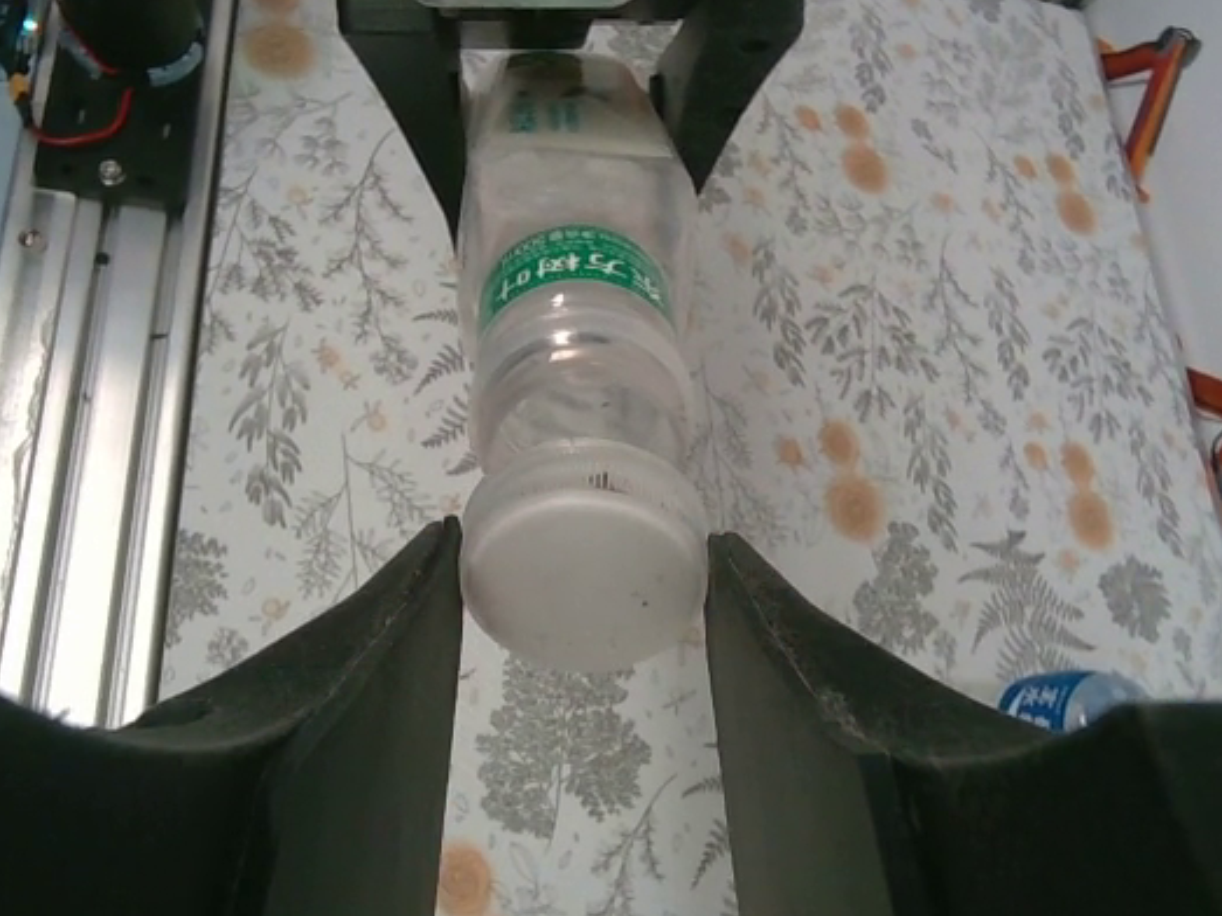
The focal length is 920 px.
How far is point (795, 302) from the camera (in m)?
0.603
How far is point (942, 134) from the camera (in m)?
0.712
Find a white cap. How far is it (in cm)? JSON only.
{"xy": [585, 536], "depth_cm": 13.6}
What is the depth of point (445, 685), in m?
0.126
